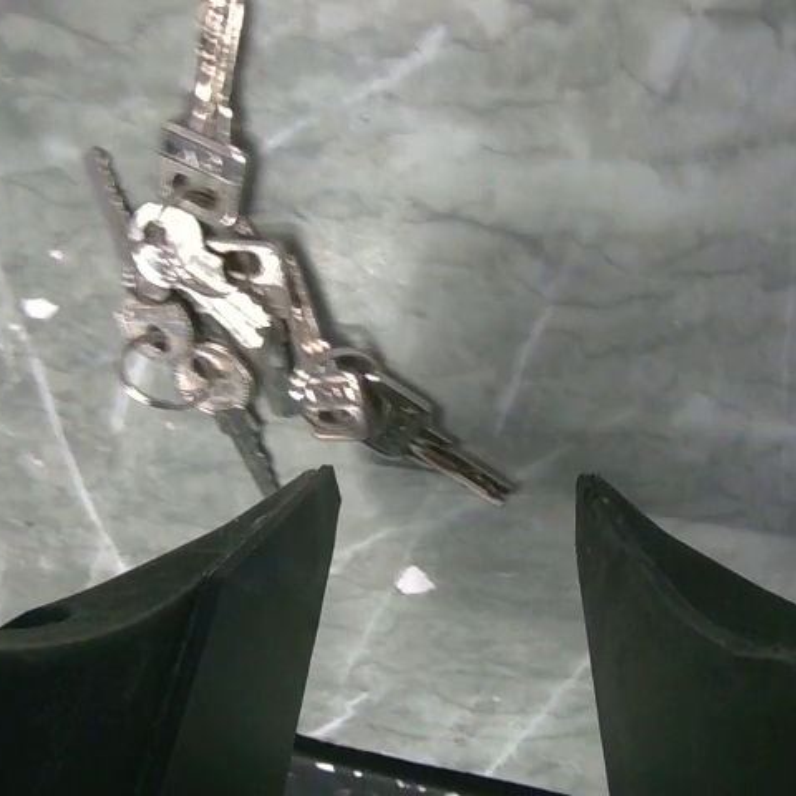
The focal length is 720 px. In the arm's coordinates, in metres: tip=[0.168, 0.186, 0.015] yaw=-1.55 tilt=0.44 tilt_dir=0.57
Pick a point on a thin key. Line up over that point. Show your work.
Thin key: at (410, 440)
Spot straight below the gripper: (460, 465)
Gap right in the image ≈ -0.011 m
Gap up in the image ≈ 0.005 m
Image right, in the arm's axes = (cos(yaw), sin(yaw)) = (cos(-1.55), sin(-1.55)) = (0.021, -1.000)
Image up, in the arm's axes = (-sin(yaw), cos(yaw)) = (1.000, 0.021)
Move = gap right · image right + gap up · image up = -0.011 · (0.021, -1.000) + 0.005 · (1.000, 0.021) = (0.005, 0.011) m
Goal = tip + move = (0.168, 0.186) + (0.005, 0.011) = (0.173, 0.197) m
Length of the move = √(0.005² + 0.011²) = 0.012 m
Lined up already (within 0.02 m)? 0.012 < 0.02, so yes
